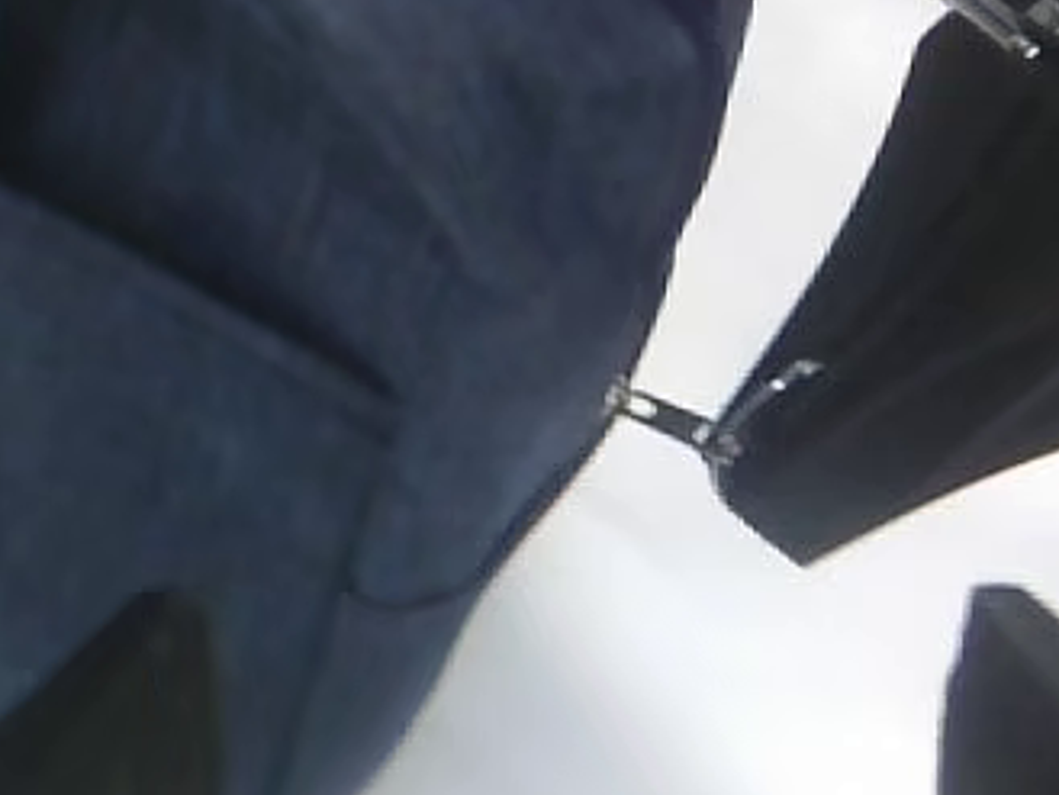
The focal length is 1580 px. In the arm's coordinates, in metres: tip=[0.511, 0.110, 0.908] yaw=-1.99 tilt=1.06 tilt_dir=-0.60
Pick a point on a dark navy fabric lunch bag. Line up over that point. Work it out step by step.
Dark navy fabric lunch bag: at (172, 46)
Where the gripper would land: below the image
Gap right in the image ≈ -0.042 m
Gap up in the image ≈ 0.084 m
Image right, in the arm's axes = (cos(yaw), sin(yaw)) = (cos(-1.99), sin(-1.99)) = (-0.407, -0.913)
Image up, in the arm's axes = (-sin(yaw), cos(yaw)) = (0.913, -0.407)
Move = gap right × image right + gap up × image up = -0.042 × (-0.407, -0.913) + 0.084 × (0.913, -0.407) = (0.094, 0.004) m
New position = tip + move = (0.511, 0.110) + (0.094, 0.004) = (0.605, 0.114) m
Length of the move = √(0.094² + 0.004²) = 0.094 m
Lined up before the move (within 0.02 m)? 0.094 ≥ 0.02, so no
